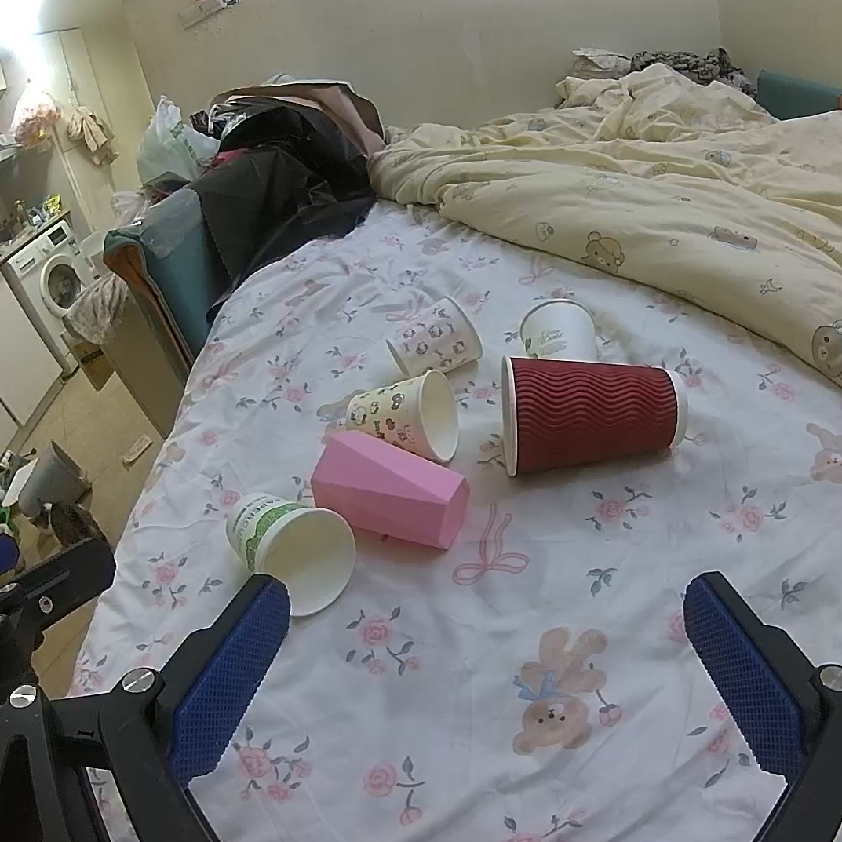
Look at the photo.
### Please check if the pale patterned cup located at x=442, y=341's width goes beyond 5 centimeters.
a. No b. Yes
b.

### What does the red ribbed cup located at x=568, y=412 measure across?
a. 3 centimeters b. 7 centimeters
b.

